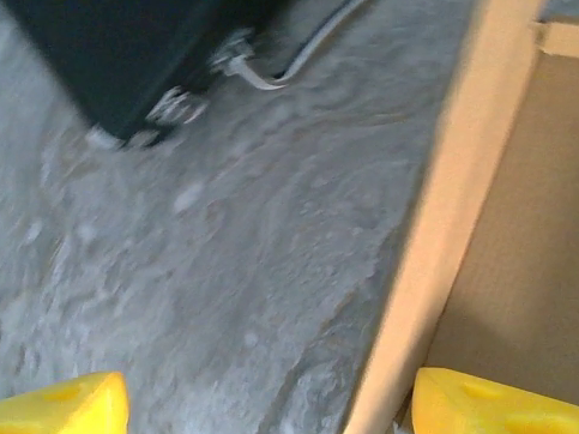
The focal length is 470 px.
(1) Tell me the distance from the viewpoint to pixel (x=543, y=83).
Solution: about 25.0 cm
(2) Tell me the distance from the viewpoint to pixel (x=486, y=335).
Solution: about 27.7 cm
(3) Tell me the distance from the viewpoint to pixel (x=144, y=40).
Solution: about 26.8 cm
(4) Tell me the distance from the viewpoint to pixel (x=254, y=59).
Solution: about 31.0 cm
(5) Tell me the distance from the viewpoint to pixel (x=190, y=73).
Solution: about 28.1 cm
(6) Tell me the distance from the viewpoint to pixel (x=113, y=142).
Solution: about 29.3 cm
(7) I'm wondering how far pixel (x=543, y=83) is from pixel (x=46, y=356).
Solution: about 45.8 cm
